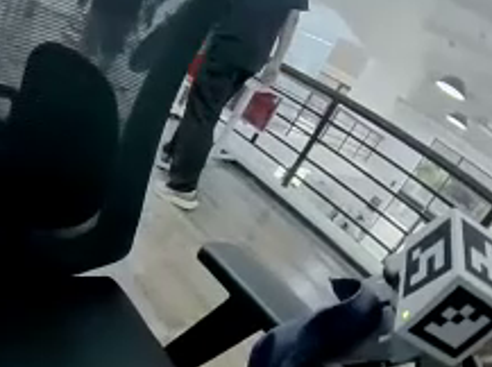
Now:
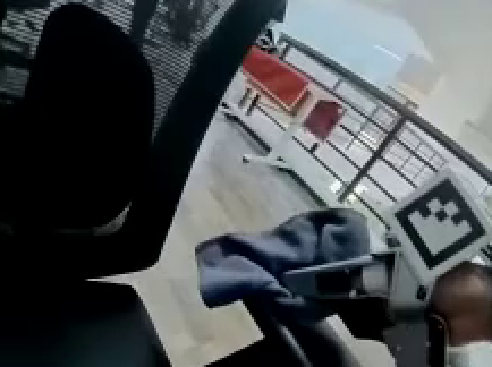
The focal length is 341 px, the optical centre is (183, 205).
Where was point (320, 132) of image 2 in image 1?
[259, 122]
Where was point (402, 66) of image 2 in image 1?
[332, 51]
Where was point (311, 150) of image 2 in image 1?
[252, 140]
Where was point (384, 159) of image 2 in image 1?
[321, 142]
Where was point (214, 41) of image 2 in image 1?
[162, 59]
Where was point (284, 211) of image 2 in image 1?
[233, 200]
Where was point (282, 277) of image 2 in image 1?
moved
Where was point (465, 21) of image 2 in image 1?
[388, 5]
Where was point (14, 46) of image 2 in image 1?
out of view
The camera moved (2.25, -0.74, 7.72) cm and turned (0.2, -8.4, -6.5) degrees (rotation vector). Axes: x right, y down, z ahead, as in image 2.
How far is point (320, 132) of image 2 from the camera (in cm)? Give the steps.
In image 1: (259, 122)
Lens distortion: too large to triangulate
Depth ≈ 256.7 cm
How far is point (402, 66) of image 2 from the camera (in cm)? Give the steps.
In image 1: (332, 51)
Lens distortion: too large to triangulate
Depth ≈ 371.5 cm
